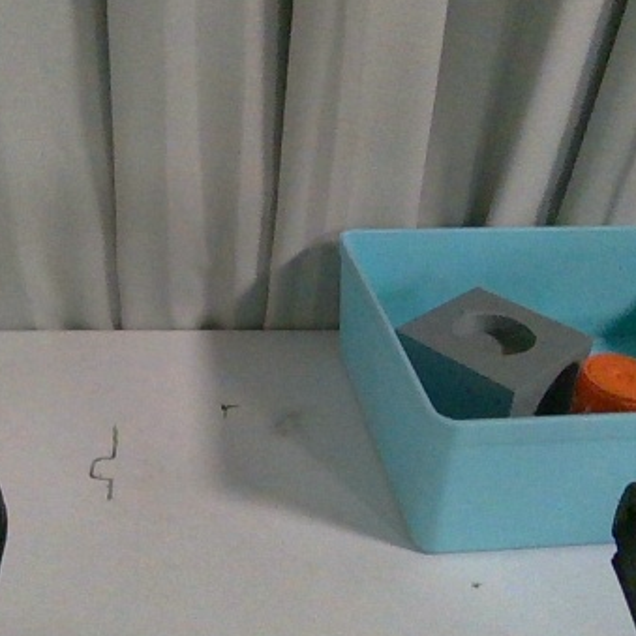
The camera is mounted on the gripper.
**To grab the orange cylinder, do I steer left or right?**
Right, no doubt.

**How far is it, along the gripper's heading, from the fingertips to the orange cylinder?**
Still 0.290 meters.

